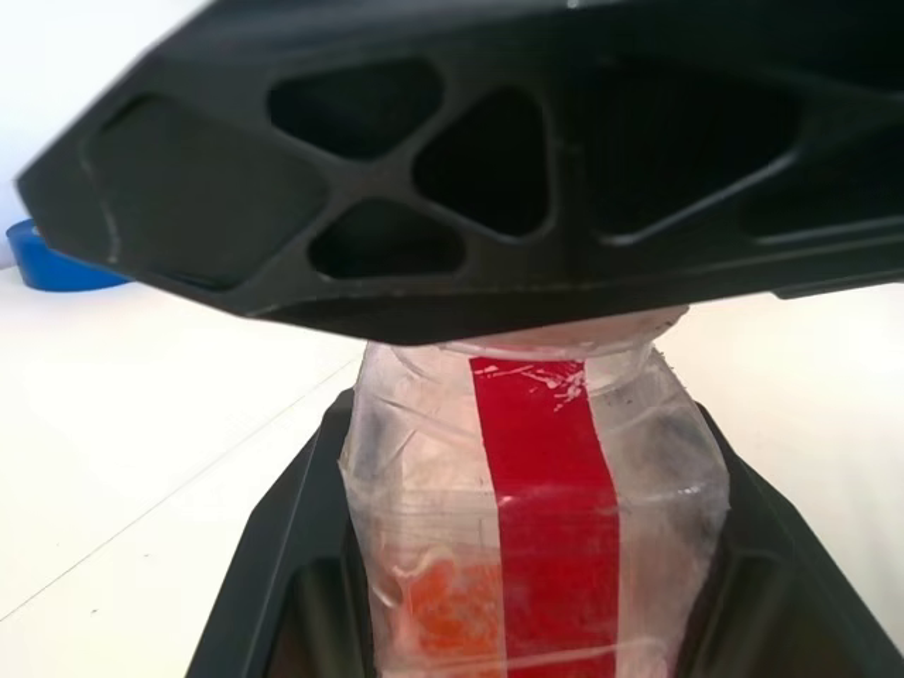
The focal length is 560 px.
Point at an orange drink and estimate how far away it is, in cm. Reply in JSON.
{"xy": [445, 616], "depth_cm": 6.2}
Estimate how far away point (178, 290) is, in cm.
6.3
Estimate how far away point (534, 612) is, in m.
0.061
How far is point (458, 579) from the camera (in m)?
0.060
